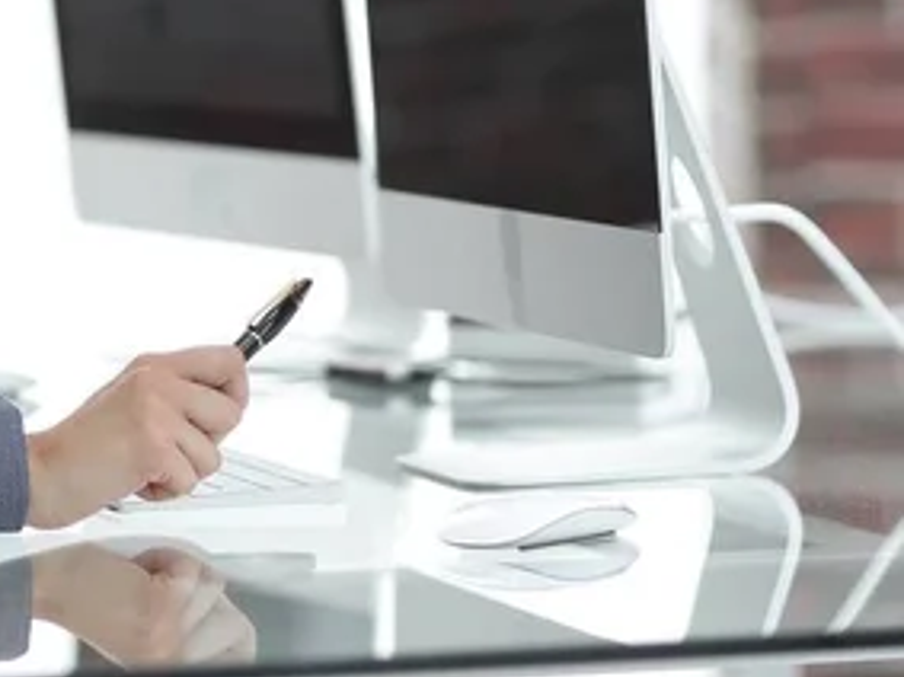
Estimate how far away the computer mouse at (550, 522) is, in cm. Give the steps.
Endpoints: (438, 529), (635, 517)
Actual size ≈ 8.9 cm
Apparent size = √((635 − 438)² + (529 − 517)²) = 197 px
Focal length ≈ 5110 px
Distance from the camera = focal length × actual size / apparent size = 5110 × 8.9 / 197 = 230.9 cm
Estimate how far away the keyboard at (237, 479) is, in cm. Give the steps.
Endpoints: (107, 509), (338, 495)
Actual size ≈ 10.9 cm
Apparent size = √((338 − 107)² + (509 − 495)²) = 231 px
Distance from the camera = focal length × actual size / apparent size = 5110 × 10.9 / 231 = 241.1 cm
